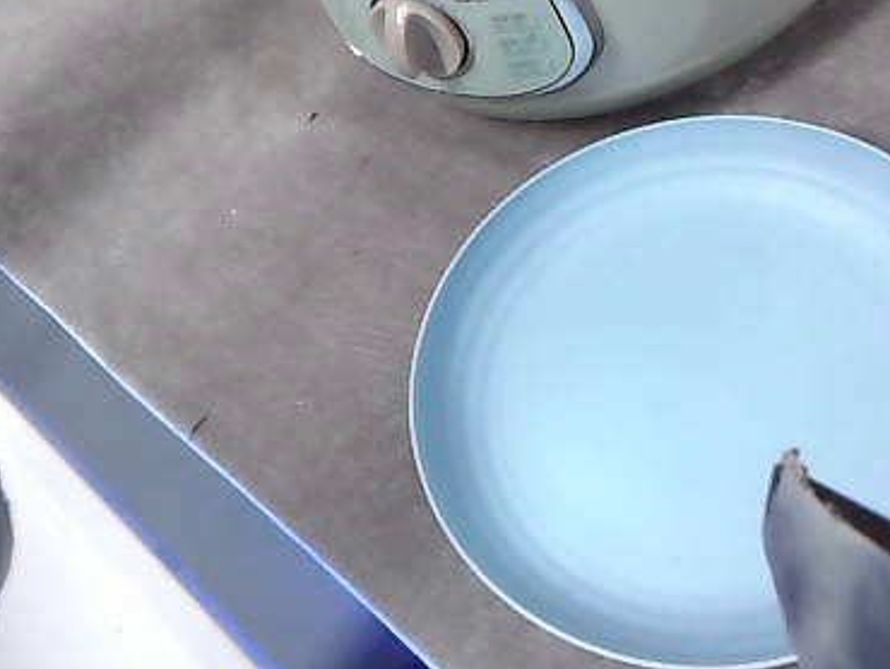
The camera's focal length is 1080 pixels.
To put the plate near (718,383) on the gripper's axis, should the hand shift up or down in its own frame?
Down.

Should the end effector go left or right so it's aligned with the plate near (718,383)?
Right.

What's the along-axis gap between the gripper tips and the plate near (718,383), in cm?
22.5 cm.

